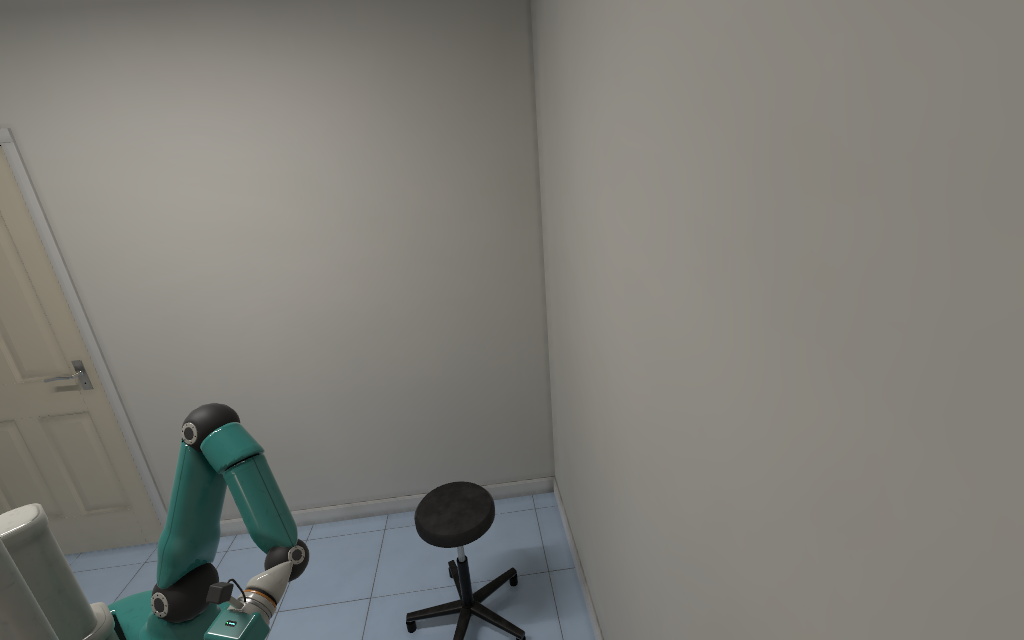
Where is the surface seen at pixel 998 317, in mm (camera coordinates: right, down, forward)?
(319, -2, 299)

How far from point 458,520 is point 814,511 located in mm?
1345

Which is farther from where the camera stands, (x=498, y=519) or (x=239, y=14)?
(x=498, y=519)

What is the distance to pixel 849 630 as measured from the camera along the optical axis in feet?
1.507

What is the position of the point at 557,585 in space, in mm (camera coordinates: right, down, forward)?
(202, 1179, 2019)

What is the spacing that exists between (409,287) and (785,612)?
72.21 inches

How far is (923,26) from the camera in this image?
326 millimetres

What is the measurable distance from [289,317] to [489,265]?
958mm

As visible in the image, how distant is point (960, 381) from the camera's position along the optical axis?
0.327m

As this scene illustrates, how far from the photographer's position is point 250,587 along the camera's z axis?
0.750 meters

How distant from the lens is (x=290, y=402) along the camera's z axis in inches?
88.49

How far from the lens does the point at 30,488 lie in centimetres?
225.8

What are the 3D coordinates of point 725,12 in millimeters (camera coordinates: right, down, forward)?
(261, -375, 555)

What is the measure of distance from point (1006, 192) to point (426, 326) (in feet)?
6.701

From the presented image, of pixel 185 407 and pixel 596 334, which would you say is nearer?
pixel 596 334

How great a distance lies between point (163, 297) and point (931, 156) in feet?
8.229

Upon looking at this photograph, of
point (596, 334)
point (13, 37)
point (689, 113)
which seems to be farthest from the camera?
point (13, 37)

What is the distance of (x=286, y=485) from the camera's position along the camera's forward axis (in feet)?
7.869

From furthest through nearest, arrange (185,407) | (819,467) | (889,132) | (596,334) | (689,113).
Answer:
(185,407)
(596,334)
(689,113)
(819,467)
(889,132)

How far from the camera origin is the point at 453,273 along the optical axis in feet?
6.964

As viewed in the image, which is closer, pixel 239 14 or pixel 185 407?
pixel 239 14

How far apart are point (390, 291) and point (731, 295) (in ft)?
5.715

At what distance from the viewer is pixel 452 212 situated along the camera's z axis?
203.2 cm
